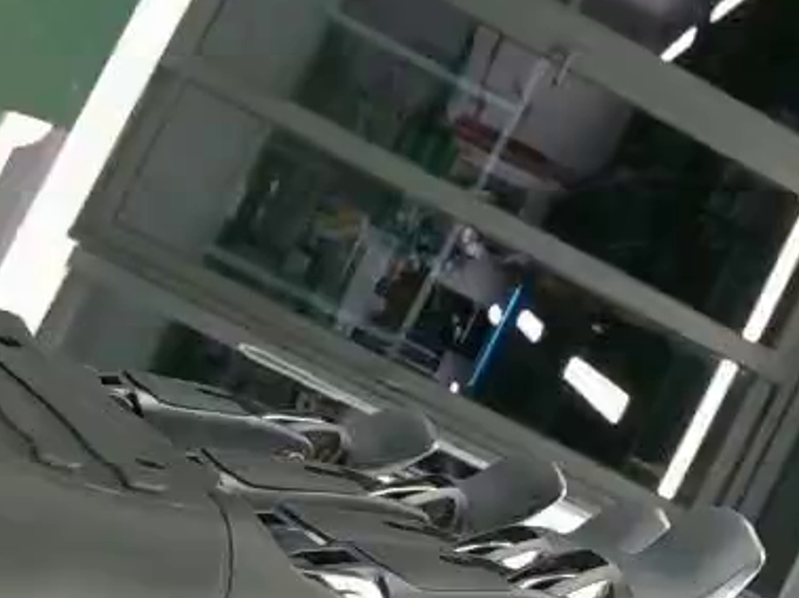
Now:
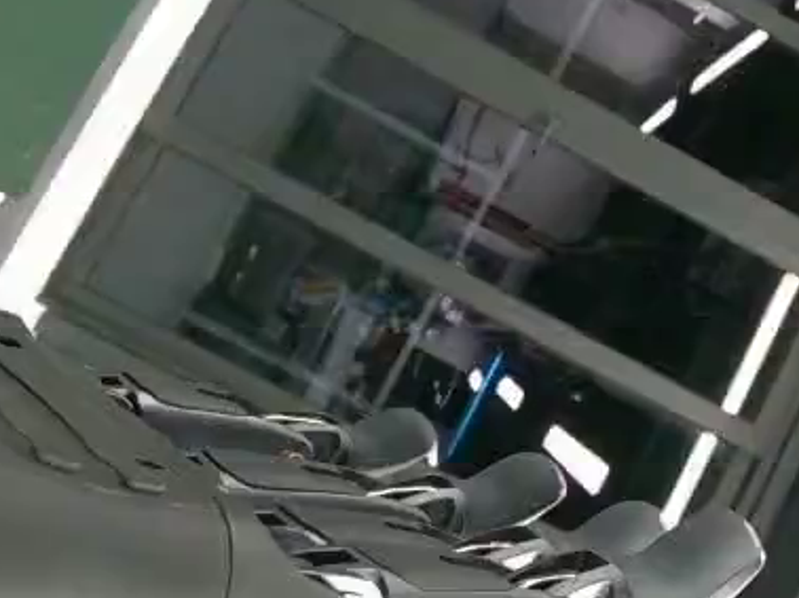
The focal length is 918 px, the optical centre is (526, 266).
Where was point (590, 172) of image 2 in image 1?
[610, 102]
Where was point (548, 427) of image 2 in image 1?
[568, 359]
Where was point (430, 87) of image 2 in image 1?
[448, 18]
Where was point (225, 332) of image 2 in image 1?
[248, 266]
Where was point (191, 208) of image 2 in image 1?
[213, 143]
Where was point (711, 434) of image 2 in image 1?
[731, 361]
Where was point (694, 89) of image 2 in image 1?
[714, 17]
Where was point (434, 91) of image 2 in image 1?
[452, 23]
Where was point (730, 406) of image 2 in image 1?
[750, 334]
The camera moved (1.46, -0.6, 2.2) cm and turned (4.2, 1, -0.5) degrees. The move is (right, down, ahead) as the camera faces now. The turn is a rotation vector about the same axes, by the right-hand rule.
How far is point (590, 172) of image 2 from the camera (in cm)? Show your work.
Same point in image 1: (610, 102)
Lens distortion: small
Without the rotation = (610, 102) rotated by (-4.2, -1, 0.5) degrees = (594, 172)
Shift in x = 594 - 590 = 4 px, too small to triangulate
Depth by eye: about 314.8 cm
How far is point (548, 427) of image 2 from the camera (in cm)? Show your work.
Same point in image 1: (568, 359)
Lens distortion: small
Without the rotation = (568, 359) rotated by (-4.2, -1, 0.5) degrees = (551, 428)
Shift in x = 551 - 548 = 3 px, too small to triangulate
Depth by eye: about 315.0 cm
